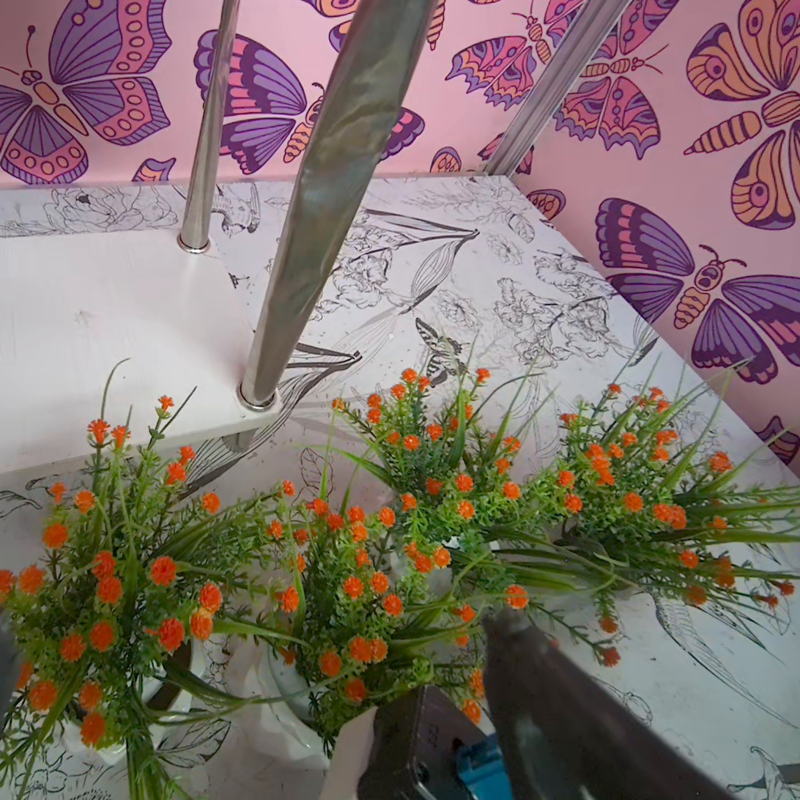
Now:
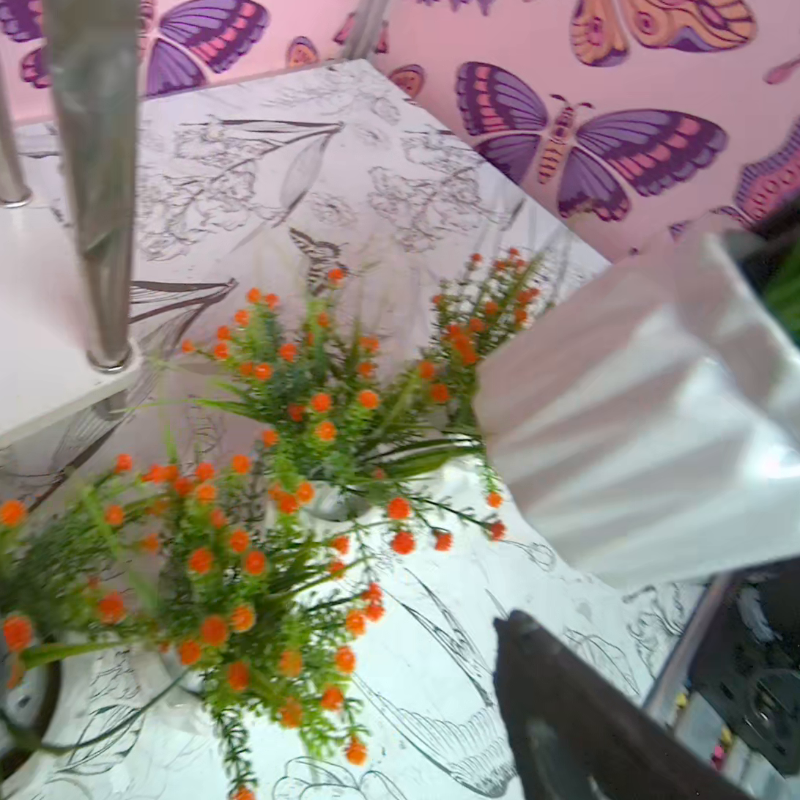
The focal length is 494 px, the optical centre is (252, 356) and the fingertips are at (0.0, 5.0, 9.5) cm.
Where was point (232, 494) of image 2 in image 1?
[375, 541]
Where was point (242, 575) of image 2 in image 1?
[378, 613]
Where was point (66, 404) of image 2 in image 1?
[217, 427]
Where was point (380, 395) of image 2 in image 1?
[519, 490]
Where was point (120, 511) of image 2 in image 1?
[281, 527]
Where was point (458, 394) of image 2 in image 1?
[587, 512]
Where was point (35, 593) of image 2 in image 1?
[221, 572]
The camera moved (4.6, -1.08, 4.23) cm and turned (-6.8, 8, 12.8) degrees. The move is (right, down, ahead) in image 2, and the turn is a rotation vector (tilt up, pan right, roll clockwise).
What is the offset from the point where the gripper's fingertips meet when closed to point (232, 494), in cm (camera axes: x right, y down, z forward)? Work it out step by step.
Same point in image 1: (375, 541)
Lens distortion: small
With the camera's turn undone = (375, 541) rotated by (6.8, -8, -12.8) degrees = (330, 451)
Disparity in x = 330 − 232 = 98 px
Pixels from centre = 330 − 252 = 78 px
Depth = (focal length × move right − pixels from centre × move ahead) ÷ disparity = (494 × 4.6 − 78 × 4.23) ÷ 98 = (2272.4 − 329.94) ÷ 98 = 1942.46 ÷ 98 = 19.8 cm
Right of the camera ≈ -0.8 cm
Down from the camera ≈ 5.2 cm
From the fingertips = (right, down, depth) − fingertips = (-0.8, 5.2, 19.8) − (0.0, 5.0, 9.5) = (-0.8, 0.2, 10.3) cm
Would the fingertips close on that exact spot? no
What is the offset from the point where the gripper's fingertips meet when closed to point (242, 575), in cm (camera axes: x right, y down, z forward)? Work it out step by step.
Same point in image 1: (378, 613)
Lens distortion: small
With the camera's turn undone = (378, 613) rotated by (6.8, -8, -12.8) degrees = (346, 513)
Disparity in x = 346 − 242 = 104 px
Pixels from centre = 346 − 252 = 94 px
Depth = (focal length × move right − pixels from centre × move ahead) ÷ disparity = (494 × 4.6 − 94 × 4.23) ÷ 104 = (2272.4 − 397.62) ÷ 104 = 1874.78 ÷ 104 = 18.0 cm
Right of the camera ≈ -0.4 cm
Down from the camera ≈ 7.5 cm
From the fingertips = (right, down, depth) − fingertips = (-0.4, 7.5, 18.0) − (0.0, 5.0, 9.5) = (-0.4, 2.5, 8.5) cm
Would the fingertips close on that exact spot? no
